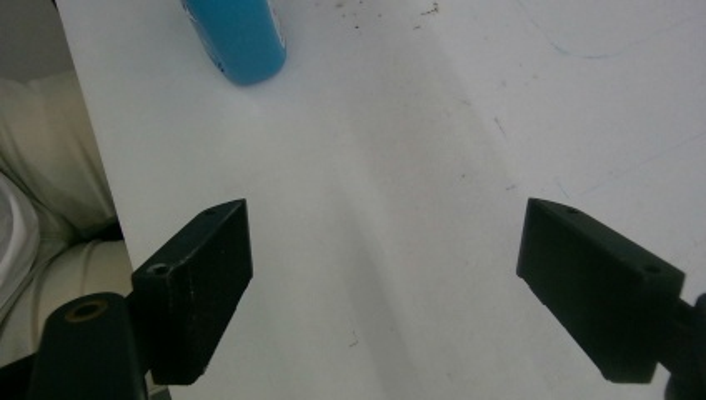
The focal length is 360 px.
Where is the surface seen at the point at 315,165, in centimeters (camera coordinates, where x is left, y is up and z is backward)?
(2.3, 2.1, -22.2)

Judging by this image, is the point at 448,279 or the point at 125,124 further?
the point at 125,124

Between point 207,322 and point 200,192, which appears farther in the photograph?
point 200,192

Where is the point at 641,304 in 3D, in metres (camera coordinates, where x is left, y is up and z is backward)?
(-0.053, -0.019, -0.066)

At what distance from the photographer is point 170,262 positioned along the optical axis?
0.069 meters

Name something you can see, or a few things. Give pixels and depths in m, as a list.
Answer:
- bottle (237, 39): 0.189 m

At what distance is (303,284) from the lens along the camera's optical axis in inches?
8.03

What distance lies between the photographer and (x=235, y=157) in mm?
225

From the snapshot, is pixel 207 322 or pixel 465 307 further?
pixel 465 307

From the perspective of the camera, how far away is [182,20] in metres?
0.253

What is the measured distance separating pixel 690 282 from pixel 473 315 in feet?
0.404

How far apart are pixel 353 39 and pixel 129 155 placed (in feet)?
0.540

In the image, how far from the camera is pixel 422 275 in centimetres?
20.4

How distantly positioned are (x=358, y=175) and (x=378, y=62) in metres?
0.081

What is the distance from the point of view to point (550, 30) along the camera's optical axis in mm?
246

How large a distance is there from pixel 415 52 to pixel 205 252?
21.3 centimetres

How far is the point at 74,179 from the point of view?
1.172 feet

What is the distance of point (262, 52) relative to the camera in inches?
8.16
